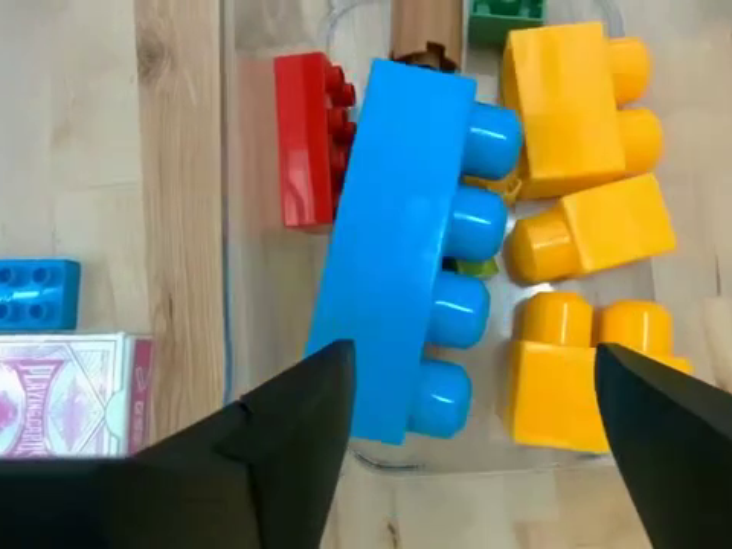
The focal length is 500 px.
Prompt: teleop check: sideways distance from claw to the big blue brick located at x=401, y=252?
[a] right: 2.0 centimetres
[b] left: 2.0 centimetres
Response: b

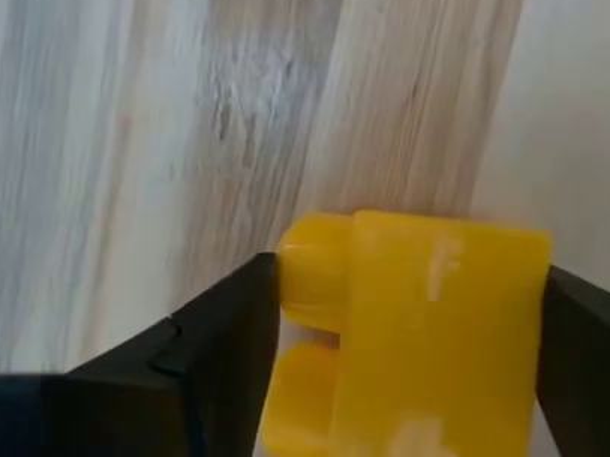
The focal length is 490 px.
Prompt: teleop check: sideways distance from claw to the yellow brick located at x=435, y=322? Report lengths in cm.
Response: Right: 0.5 centimetres.

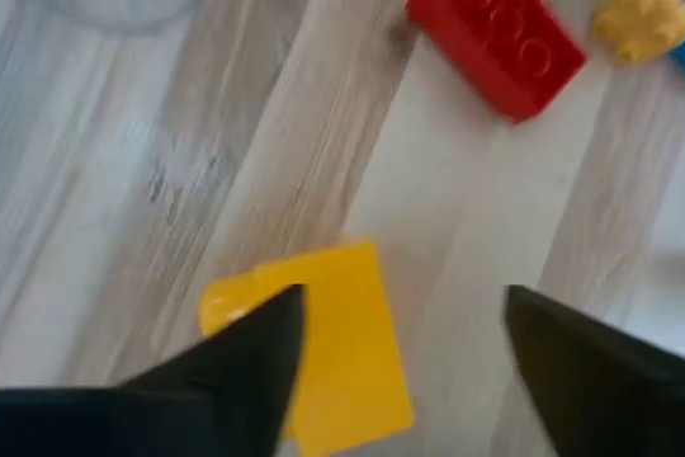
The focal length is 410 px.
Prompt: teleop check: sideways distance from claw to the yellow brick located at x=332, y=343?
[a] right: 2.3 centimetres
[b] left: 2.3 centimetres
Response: b

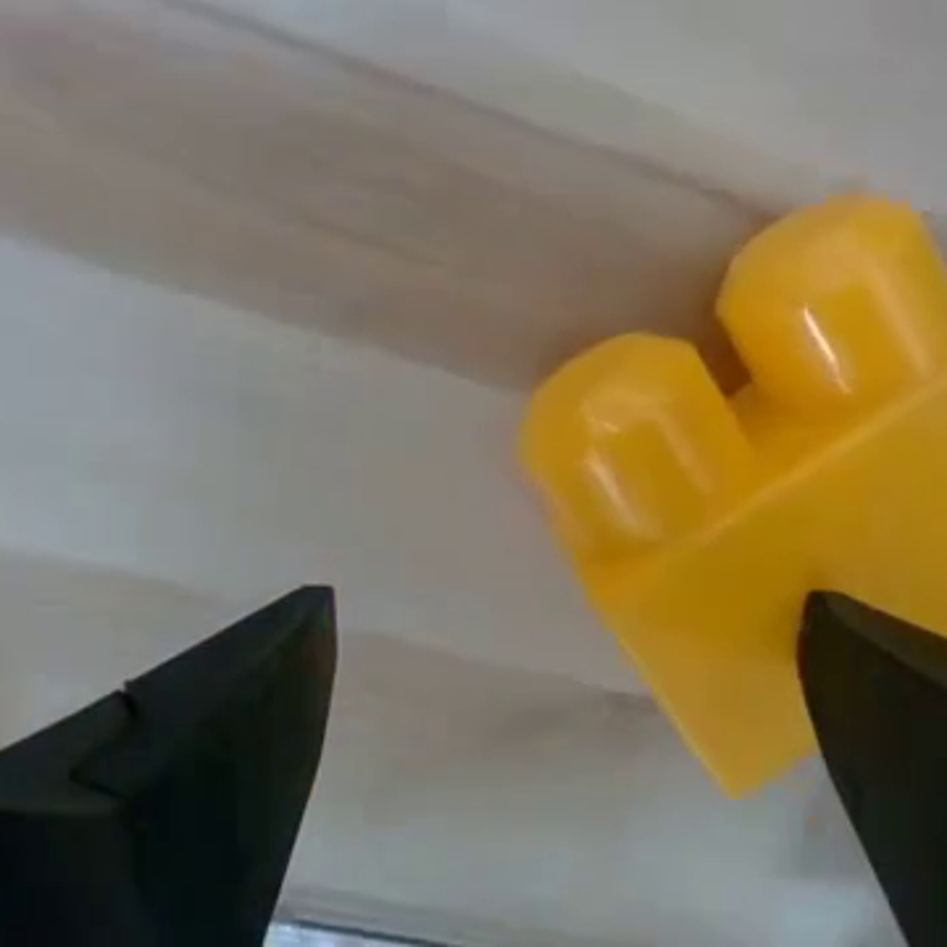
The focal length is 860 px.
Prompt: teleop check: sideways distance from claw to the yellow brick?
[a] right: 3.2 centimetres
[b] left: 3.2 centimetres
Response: a

